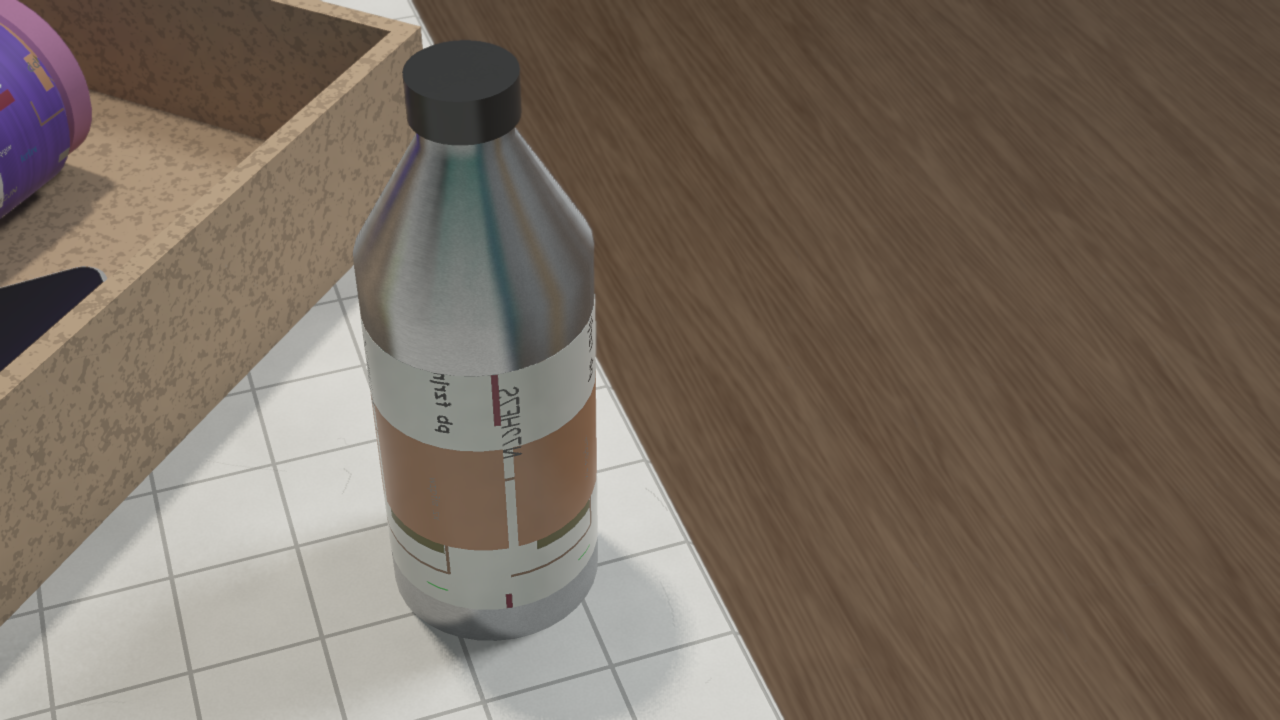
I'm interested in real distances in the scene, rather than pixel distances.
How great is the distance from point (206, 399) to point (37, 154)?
0.138 meters

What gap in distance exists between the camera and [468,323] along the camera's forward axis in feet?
1.442

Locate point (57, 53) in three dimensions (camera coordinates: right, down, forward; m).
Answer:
(-0.231, -0.122, 0.663)

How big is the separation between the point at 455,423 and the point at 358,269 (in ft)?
0.164

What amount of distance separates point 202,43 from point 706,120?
5.422 feet

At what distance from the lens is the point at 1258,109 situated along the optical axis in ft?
7.739

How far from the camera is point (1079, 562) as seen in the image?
171.1 centimetres

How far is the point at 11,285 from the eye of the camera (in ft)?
2.096

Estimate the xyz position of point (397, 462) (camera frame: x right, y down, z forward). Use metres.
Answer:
(-0.071, 0.030, 0.487)

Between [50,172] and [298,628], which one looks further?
[50,172]

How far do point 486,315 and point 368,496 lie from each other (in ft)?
0.504

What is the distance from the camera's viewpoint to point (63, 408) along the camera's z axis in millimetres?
525

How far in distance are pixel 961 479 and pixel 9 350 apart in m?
1.329

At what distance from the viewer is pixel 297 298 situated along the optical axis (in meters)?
0.636

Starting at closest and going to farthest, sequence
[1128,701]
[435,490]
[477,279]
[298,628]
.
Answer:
1. [477,279]
2. [435,490]
3. [298,628]
4. [1128,701]

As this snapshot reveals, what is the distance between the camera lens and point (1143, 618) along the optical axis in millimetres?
1656

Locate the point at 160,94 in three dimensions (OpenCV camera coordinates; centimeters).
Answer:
(-21.3, -11.8, 74.1)

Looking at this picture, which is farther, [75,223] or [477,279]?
[75,223]

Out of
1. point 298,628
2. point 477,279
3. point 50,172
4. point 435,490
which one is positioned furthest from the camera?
point 50,172

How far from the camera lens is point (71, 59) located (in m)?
0.668

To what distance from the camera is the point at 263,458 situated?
1.920 ft

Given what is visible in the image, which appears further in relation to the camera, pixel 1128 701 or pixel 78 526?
pixel 1128 701

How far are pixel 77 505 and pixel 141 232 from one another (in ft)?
0.547
